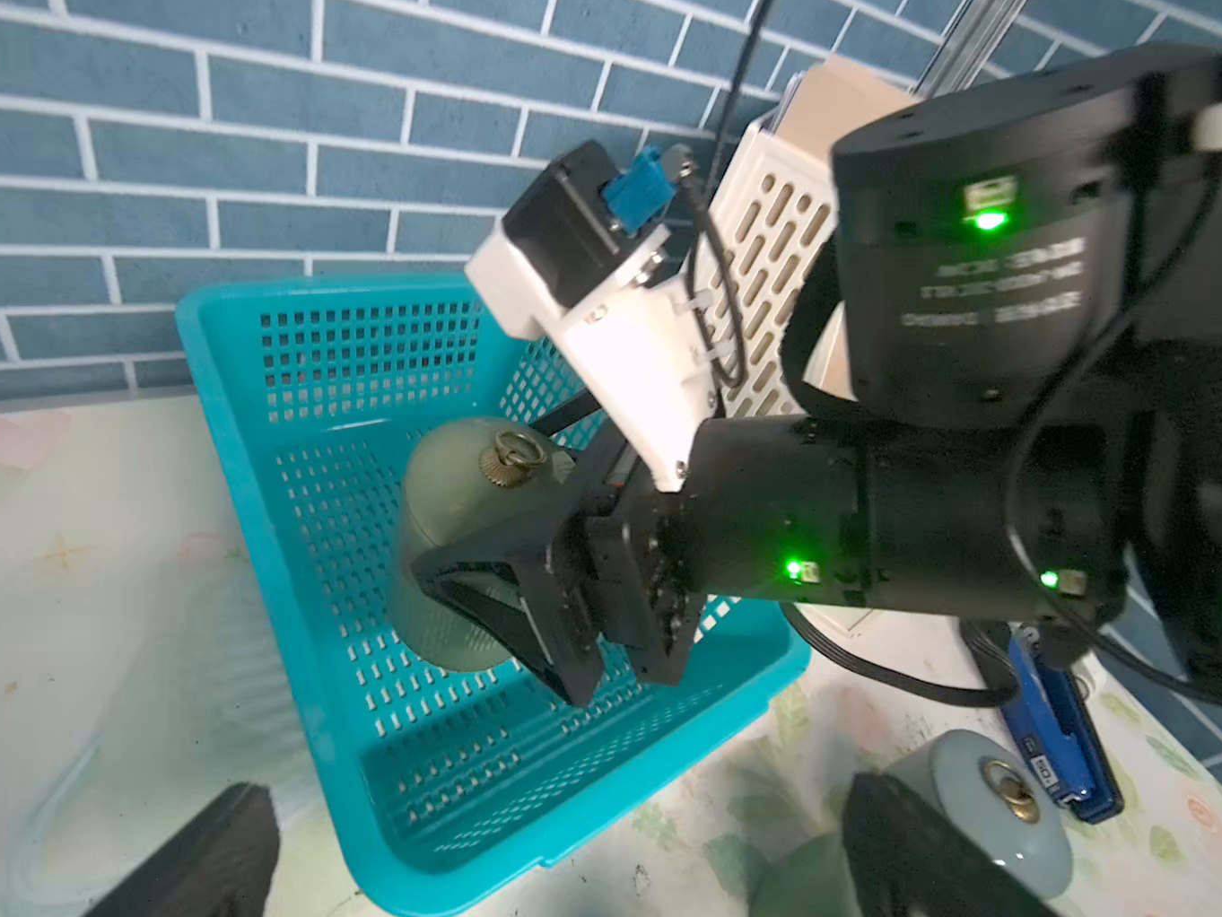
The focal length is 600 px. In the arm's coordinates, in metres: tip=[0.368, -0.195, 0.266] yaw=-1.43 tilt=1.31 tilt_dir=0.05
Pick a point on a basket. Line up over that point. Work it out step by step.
Basket: at (324, 539)
Where the gripper would land: below the image
Gap right in the image ~ -0.081 m
Gap up in the image ~ 0.222 m
Image right, in the arm's axes = (cos(yaw), sin(yaw)) = (cos(-1.43), sin(-1.43)) = (0.140, -0.990)
Image up, in the arm's axes = (-sin(yaw), cos(yaw)) = (0.990, 0.140)
Move = gap right * image right + gap up * image up = -0.081 * (0.140, -0.990) + 0.222 * (0.990, 0.140) = (0.208, 0.111) m
Goal = tip + move = (0.368, -0.195) + (0.208, 0.111) = (0.576, -0.084) m
Length of the move = sqrt(0.208**2 + 0.111**2) = 0.236 m
Already lined up (within 0.02 m)? 0.236 >= 0.02, so no
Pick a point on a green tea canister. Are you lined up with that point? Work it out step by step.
Green tea canister: at (454, 512)
Where the gripper would land: below the image
Gap right in the image ~ -0.015 m
Gap up in the image ~ 0.118 m
Image right, in the arm's axes = (cos(yaw), sin(yaw)) = (cos(-1.43), sin(-1.43)) = (0.140, -0.990)
Image up, in the arm's axes = (-sin(yaw), cos(yaw)) = (0.990, 0.140)
Move = gap right * image right + gap up * image up = -0.015 * (0.140, -0.990) + 0.118 * (0.990, 0.140) = (0.115, 0.031) m
Goal = tip + move = (0.368, -0.195) + (0.115, 0.031) = (0.483, -0.164) m
Length of the move = sqrt(0.115**2 + 0.031**2) = 0.119 m
Lined up (within 0.02 m)? 0.119 >= 0.02, so no
